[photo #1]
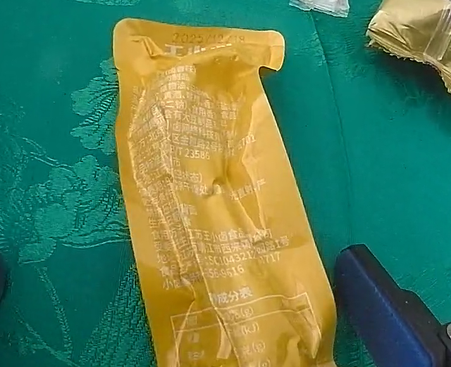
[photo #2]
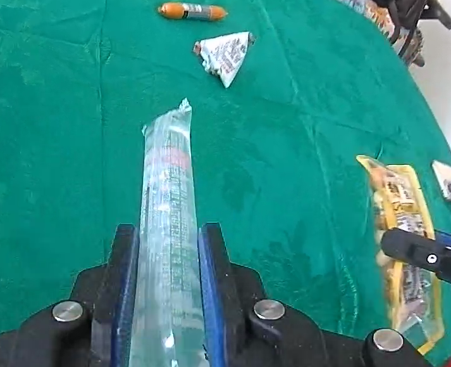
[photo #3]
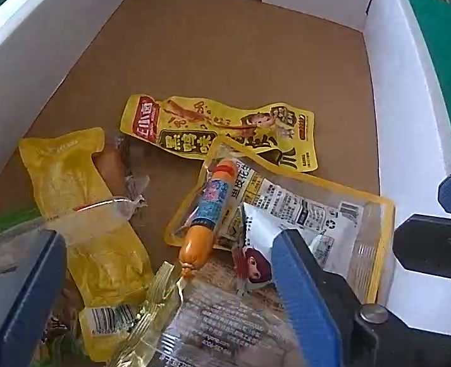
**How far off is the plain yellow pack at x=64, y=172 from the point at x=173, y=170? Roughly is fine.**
3 inches or so.

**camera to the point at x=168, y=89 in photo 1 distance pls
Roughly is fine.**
I'd estimate 4 inches.

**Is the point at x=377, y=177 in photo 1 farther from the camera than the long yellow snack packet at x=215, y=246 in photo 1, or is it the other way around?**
the point at x=377, y=177 in photo 1

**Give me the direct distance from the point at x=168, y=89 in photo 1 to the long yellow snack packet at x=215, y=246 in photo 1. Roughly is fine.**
They're about 2 inches apart.

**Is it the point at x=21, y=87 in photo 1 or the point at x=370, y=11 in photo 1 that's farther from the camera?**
I think the point at x=370, y=11 in photo 1.

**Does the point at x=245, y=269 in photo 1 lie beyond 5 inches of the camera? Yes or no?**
no

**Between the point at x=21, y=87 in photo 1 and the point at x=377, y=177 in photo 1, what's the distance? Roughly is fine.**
My estimate is 6 inches.

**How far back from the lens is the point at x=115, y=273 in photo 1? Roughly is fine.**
Around 4 inches.

